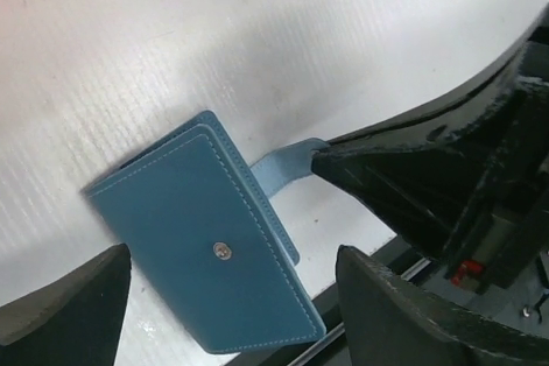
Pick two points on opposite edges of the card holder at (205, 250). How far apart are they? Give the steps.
Real span ≈ 12.8 cm
Opposite edges: (204, 111), (204, 350)
Span in the image = 350 − 111 = 239 px
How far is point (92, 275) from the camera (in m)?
0.114
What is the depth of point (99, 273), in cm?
11.8
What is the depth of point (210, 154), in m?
0.189
